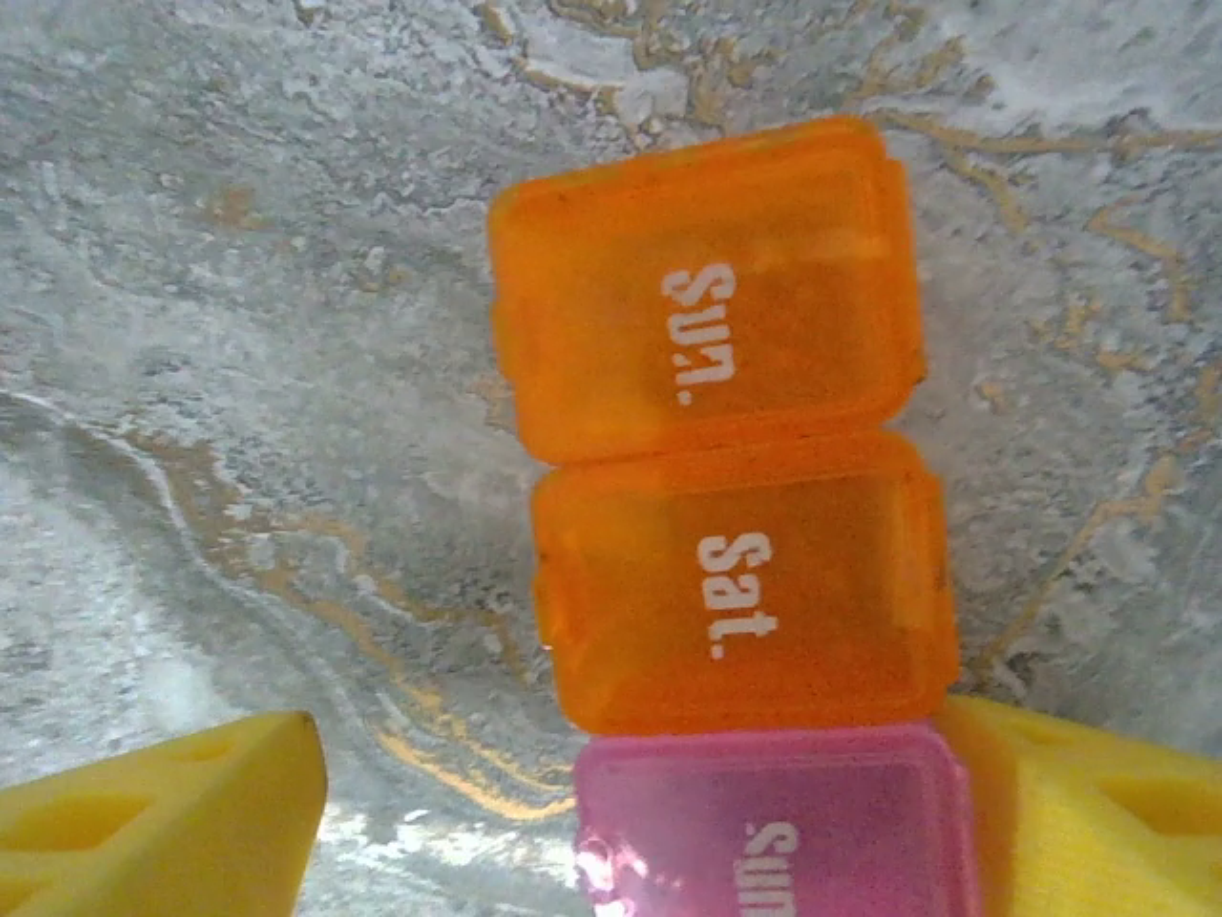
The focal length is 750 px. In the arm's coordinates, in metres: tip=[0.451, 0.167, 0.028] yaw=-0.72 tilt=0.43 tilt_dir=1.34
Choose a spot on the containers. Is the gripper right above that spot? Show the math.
Containers: pixel (745, 583)
Where the gripper would land: (622, 741)
Error right in the picture ≈ 0.016 m
Error up in the picture ≈ 0.024 m
Picture right, in the arm's axes = (cos(yaw), sin(yaw)) = (cos(-0.72), sin(-0.72)) = (0.752, -0.659)
Picture up, in the arm's axes = (-sin(yaw), cos(yaw)) = (0.659, 0.752)
Move = error right · picture right + error up · picture up = 0.016 · (0.752, -0.659) + 0.024 · (0.659, 0.752) = (0.028, 0.008) m
Goal = tip + move = (0.451, 0.167) + (0.028, 0.008) = (0.479, 0.175) m
Distance to move = √(0.028² + 0.008²) = 0.029 m
Lined up (within 0.02 m)? 0.029 ≥ 0.02, so no
